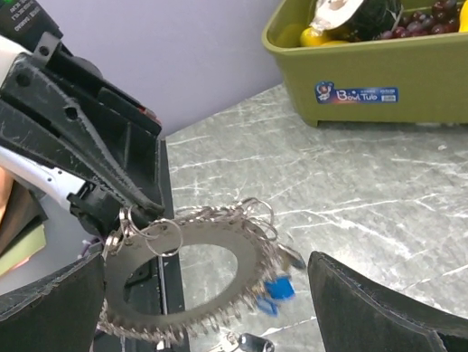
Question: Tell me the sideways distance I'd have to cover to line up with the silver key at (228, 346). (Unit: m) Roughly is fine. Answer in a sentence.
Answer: Measured sideways from the fingers, the position of the silver key at (228, 346) is 0.02 m right.

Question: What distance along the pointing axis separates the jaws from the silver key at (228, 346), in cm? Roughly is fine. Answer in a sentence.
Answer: Moving straight along its axis, the tool tip reaches the level of the silver key at (228, 346) after 8 cm.

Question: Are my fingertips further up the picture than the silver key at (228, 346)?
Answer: Yes.

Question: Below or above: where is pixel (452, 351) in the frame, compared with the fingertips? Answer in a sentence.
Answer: In the frame, pixel (452, 351) is below the fingertips.

